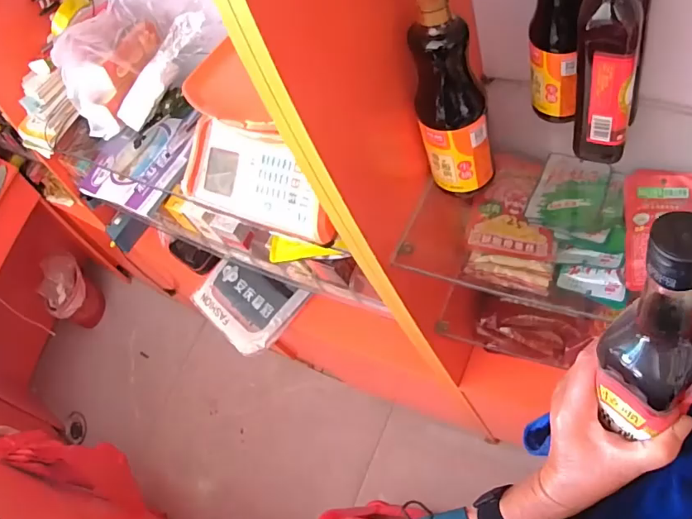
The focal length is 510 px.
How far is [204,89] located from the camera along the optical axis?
0.60m

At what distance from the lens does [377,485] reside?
4.439ft

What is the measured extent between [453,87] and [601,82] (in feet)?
0.45

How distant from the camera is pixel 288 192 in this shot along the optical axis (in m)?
0.54

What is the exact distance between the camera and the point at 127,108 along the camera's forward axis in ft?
2.47

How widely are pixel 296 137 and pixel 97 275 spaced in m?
1.90

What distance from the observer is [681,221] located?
179 millimetres

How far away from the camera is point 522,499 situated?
32.6 centimetres

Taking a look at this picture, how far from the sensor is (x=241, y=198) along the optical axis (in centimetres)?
58.4

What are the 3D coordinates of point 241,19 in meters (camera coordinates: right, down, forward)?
(-0.071, -0.138, 0.281)

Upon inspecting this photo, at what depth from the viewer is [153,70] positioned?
0.71 m

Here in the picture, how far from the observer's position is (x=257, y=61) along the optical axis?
0.31 meters

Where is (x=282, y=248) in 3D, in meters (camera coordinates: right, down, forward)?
(-0.087, -0.013, 0.692)

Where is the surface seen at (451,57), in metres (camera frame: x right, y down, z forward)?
(0.083, -0.169, 0.396)
